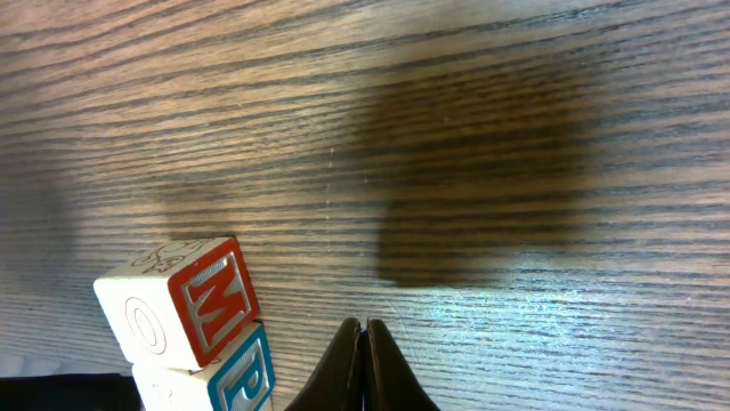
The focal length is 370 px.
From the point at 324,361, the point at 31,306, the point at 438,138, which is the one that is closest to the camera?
the point at 324,361

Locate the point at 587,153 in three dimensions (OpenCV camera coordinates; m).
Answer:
(0.050, -0.011, 0.081)

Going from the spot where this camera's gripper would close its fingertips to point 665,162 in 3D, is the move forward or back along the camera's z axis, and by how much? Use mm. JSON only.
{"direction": "back", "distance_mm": 18}

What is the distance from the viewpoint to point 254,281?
127mm

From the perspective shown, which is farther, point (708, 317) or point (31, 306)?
point (31, 306)

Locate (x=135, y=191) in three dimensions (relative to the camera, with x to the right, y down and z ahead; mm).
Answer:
(-81, -5, 132)

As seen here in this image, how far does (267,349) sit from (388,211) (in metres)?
0.074

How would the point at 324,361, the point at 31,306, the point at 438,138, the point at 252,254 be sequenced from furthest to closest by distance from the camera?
the point at 31,306 > the point at 252,254 > the point at 438,138 > the point at 324,361

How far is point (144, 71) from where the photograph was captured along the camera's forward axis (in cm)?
11.3

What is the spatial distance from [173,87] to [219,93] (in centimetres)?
1.7

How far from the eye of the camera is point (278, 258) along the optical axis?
12.0 cm

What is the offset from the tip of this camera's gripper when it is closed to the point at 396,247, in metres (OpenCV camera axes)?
(0.010, -0.023, 0.010)

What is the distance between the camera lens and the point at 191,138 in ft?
0.379

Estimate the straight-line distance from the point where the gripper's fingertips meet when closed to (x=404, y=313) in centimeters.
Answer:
2.1

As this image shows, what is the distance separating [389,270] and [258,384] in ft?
0.219

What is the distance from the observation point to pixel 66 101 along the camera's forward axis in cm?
12.8

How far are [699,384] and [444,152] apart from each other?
84mm

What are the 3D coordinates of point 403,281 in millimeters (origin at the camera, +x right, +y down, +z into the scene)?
(12, 22, 107)

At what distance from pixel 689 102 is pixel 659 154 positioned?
11 mm

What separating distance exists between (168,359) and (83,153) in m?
0.083

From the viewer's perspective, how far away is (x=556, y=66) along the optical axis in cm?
7.8

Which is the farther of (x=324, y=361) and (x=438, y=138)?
(x=438, y=138)

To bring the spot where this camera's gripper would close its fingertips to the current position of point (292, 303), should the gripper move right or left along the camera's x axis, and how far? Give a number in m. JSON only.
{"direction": "left", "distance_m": 0.023}

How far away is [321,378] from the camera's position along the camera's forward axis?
6.3 centimetres

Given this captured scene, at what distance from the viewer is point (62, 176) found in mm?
143

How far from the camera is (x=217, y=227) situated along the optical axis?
4.91 inches
